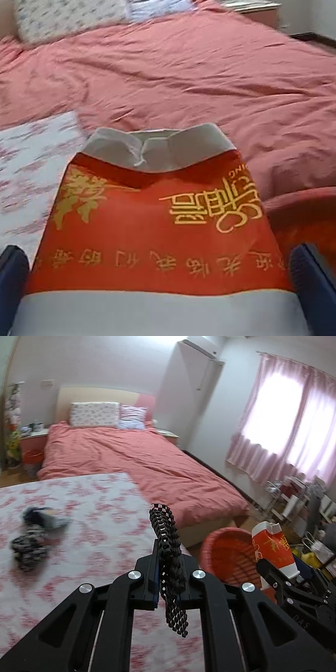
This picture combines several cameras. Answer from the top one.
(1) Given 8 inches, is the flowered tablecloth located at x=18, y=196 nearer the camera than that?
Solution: No.
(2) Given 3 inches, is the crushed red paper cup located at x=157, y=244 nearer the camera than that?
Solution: No.
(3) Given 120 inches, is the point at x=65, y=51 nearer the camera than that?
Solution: Yes.
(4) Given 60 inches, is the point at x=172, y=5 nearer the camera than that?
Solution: No.
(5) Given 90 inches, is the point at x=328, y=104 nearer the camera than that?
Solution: Yes.
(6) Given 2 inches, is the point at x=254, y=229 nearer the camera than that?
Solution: No.
